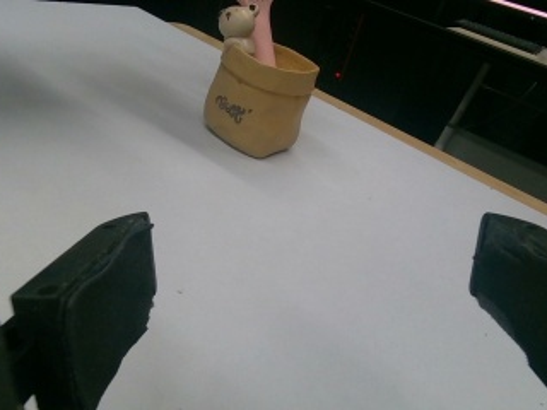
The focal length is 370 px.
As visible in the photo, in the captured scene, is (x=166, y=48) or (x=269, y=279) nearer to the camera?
(x=269, y=279)

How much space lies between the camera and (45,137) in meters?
0.26

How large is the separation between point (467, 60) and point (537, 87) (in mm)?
287

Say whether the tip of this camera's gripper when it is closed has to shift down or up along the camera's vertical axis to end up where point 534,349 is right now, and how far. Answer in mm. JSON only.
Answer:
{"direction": "down", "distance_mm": 23}

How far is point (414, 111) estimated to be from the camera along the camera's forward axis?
1656 millimetres

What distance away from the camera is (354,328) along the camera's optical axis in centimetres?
19.3

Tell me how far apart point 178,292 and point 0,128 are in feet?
0.59

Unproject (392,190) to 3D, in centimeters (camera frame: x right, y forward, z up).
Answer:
(10.6, 33.1, 1.3)

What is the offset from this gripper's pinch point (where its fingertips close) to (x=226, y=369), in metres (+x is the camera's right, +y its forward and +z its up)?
(-0.031, 0.045, -0.063)

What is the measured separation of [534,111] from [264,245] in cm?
165.0

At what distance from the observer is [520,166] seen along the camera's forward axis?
1.52 meters

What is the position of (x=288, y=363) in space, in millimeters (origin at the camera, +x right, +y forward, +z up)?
(7, 167, -71)

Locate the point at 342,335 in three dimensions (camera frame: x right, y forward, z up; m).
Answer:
(0.035, 0.187, -0.066)

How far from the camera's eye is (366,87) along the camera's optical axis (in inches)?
70.09

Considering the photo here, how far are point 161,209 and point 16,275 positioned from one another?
0.08m

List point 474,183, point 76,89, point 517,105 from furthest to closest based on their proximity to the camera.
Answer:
1. point 517,105
2. point 474,183
3. point 76,89

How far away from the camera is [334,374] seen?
6.61 inches

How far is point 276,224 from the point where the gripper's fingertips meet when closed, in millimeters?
135

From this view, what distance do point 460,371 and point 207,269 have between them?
14.1cm

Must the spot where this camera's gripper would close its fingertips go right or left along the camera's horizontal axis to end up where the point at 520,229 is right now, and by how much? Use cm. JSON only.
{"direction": "right", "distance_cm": 4.3}

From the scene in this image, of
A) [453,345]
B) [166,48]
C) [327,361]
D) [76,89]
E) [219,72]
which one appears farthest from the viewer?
[166,48]

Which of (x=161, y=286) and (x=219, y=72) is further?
(x=219, y=72)

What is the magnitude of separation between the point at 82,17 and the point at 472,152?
1573 millimetres

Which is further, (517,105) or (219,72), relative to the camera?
(517,105)

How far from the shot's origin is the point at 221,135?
31.4cm

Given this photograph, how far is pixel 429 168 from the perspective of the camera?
0.40 metres

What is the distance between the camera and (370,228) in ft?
0.90
